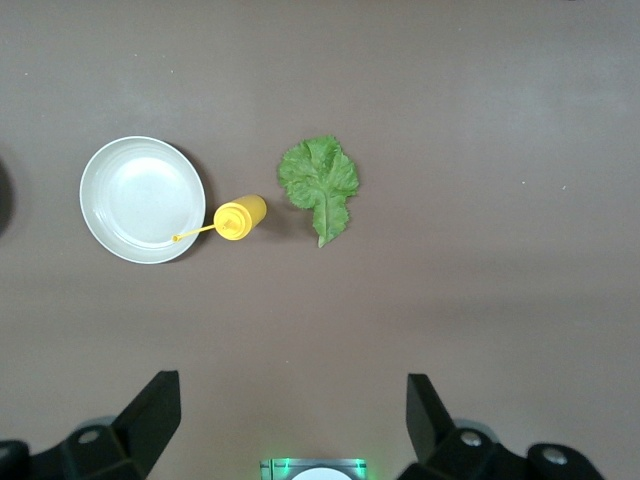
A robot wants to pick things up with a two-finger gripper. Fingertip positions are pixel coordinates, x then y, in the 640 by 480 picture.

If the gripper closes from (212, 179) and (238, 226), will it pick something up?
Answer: No

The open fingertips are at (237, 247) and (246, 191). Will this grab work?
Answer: Yes

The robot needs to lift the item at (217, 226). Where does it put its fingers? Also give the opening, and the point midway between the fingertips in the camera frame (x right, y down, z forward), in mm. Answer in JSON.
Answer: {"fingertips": [[223, 196], [250, 241]], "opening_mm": 67, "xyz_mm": [-111, -29, 502]}

